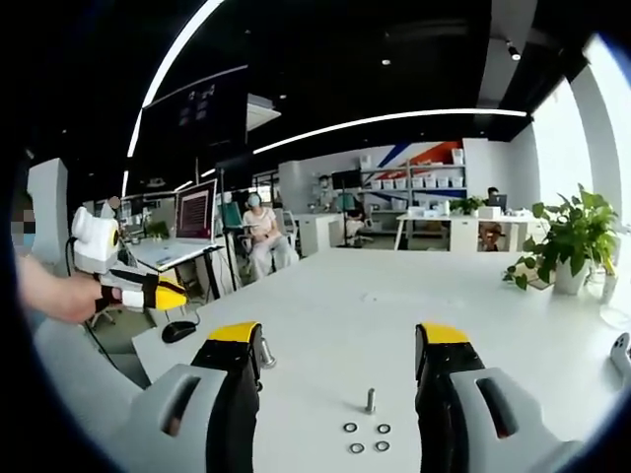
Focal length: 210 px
* **the surface at column 243, row 318 to the black computer mouse at column 179, row 331 straight line (centimetres):** 19
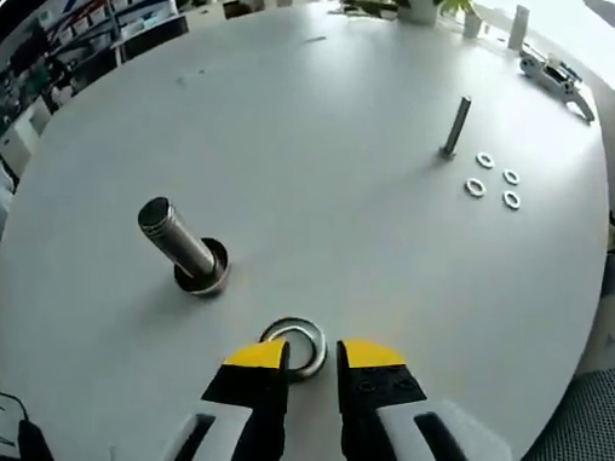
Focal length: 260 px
* **the surface at column 400, row 272 to the thick threaded stud at column 178, row 245 straight line (centimetres):** 12
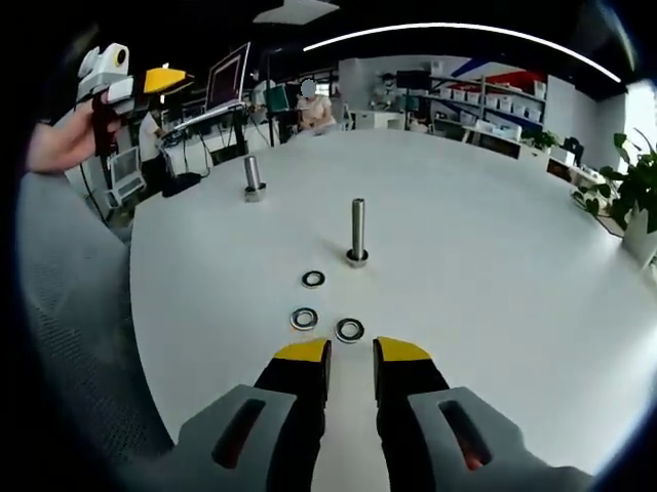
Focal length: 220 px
* **the bare stud at column 357, row 232 to the surface at column 474, row 93 straight line (centimetres):** 459
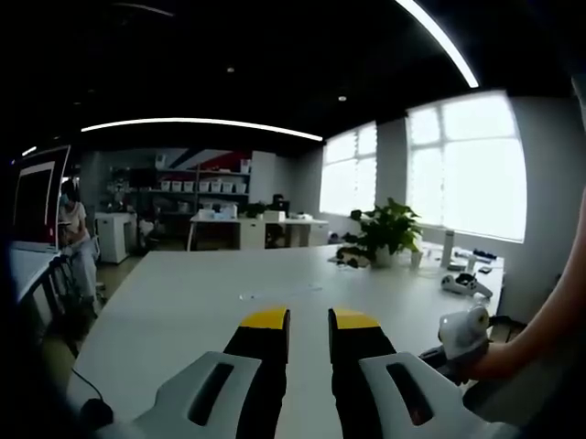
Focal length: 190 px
* **the table at column 201, row 302 to the potted plant at column 389, row 230 straight line (centimetres):** 90
